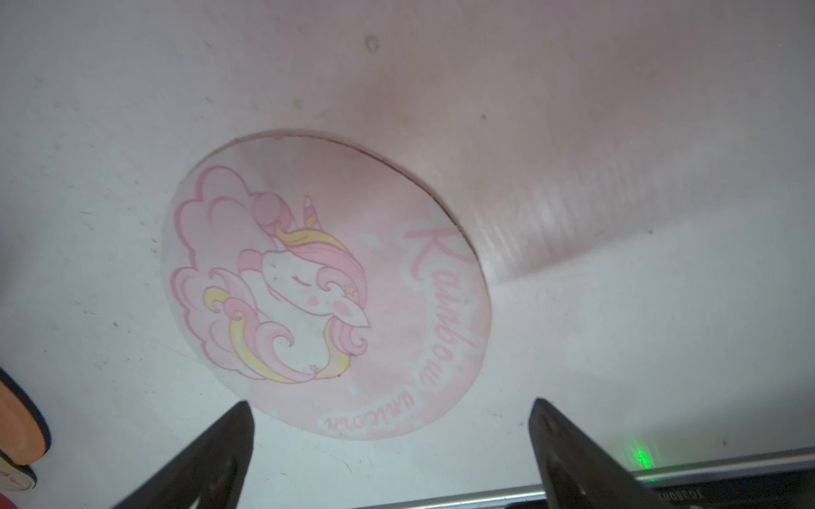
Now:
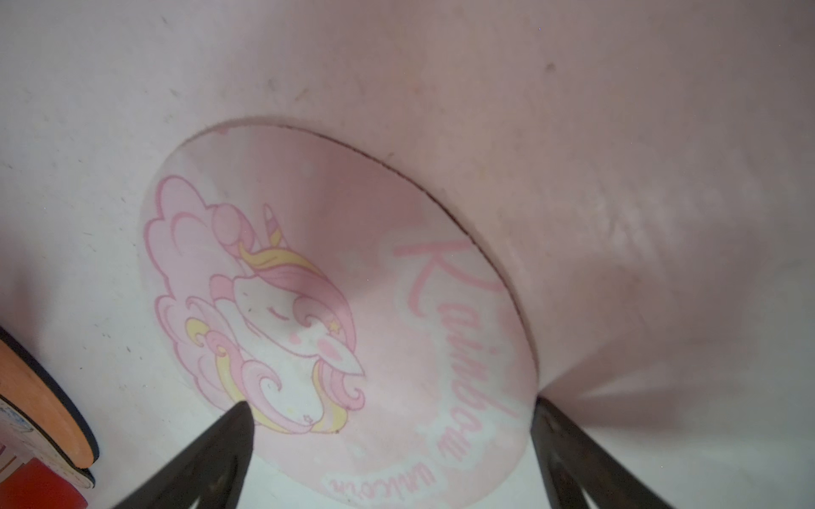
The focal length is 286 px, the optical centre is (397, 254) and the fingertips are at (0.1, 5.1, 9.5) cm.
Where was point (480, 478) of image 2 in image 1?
[447, 396]
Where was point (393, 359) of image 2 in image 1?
[392, 314]
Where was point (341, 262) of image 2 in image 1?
[363, 241]
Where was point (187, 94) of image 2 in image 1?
[223, 104]
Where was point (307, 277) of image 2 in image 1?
[333, 252]
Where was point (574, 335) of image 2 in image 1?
[514, 289]
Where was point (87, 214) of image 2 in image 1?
[89, 194]
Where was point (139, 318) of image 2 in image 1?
[136, 292]
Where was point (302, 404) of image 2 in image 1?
[311, 355]
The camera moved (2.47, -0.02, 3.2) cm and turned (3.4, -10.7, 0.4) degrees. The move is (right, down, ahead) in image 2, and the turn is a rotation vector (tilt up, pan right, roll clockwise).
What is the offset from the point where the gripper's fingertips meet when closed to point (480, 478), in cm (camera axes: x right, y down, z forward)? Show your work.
In image 1: (447, 396)
Lens distortion: small
Corrected for the turn = (447, 396) rotated by (-3.4, 10.7, -0.4) degrees = (509, 426)
Shift in y = 426 - 478 = -52 px
Pixels from centre = 426 - 254 = 172 px
Depth = (focal length * move down - pixels from centre * move ahead) / shift = (286 * (-0.02) - 172 * 3.2) / (-52) = (-5.72 - 550.4) / (-52) = -556.12 / (-52) = 10.7 cm
Right of the camera: about 3.1 cm
Down from the camera: about 7.8 cm
Offset = (right, down, depth) - fingertips = (3.1, 7.8, 10.7) - (0.1, 5.1, 9.5) = (3.0, 2.7, 1.2) cm
Would the fingertips close on that exact spot? no
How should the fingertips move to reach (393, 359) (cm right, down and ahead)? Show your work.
In image 1: (392, 314)
Lens distortion: small
Corrected for the turn = (392, 314) rotated by (-3.4, 10.7, -0.4) degrees = (447, 333)
Shift in x = 447 - 393 = 54 px
Pixels from centre = 447 - 397 = 50 px
Depth = (focal length * move right - pixels from centre * move ahead) / shift = (286 * 2.47 - 50 * 3.2) / 54 = (706.42 - 160) / 54 = 546.42 / 54 = 10.1 cm
Right of the camera: about -0.1 cm
Down from the camera: about 3.5 cm
Offset = (right, down, depth) - fingertips = (-0.1, 3.5, 10.1) - (0.1, 5.1, 9.5) = (-0.2, -1.6, 0.6) cm
Would the fingertips close on that exact spot? maybe
